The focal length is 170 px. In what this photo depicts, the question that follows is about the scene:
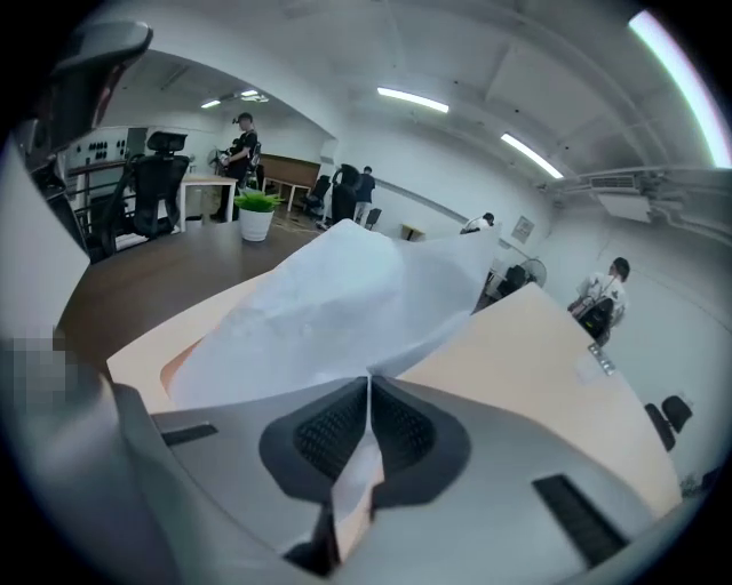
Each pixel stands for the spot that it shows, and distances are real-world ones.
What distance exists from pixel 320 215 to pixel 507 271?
197.95 inches

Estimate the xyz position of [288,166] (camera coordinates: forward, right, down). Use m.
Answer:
(4.134, -2.407, -3.750)

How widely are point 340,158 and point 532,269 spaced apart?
5.296m

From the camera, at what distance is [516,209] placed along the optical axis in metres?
2.997

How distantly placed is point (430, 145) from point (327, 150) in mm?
2488

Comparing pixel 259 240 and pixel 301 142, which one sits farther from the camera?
pixel 301 142

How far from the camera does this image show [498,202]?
310.0cm

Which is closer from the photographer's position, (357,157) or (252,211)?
(252,211)

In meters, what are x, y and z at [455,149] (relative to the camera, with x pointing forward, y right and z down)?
(2.912, 1.849, -3.170)

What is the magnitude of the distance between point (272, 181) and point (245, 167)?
10.955 ft

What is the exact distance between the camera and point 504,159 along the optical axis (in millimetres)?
2544

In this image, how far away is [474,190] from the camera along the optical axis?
125.23 inches

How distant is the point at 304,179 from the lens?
4227 mm

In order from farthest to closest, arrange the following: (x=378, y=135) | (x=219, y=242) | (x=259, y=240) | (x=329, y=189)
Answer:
(x=329, y=189) → (x=378, y=135) → (x=259, y=240) → (x=219, y=242)

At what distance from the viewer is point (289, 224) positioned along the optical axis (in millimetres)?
3264

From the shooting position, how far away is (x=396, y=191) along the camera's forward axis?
3762mm

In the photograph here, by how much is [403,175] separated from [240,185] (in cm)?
332.0

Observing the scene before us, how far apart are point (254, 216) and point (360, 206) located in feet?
12.073

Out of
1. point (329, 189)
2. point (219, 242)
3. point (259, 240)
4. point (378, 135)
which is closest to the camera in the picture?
point (219, 242)

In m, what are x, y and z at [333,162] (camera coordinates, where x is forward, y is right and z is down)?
(3.748, -0.955, -3.339)

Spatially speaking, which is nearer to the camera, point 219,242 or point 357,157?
point 219,242

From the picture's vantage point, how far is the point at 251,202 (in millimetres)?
417

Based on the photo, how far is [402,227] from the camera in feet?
13.435
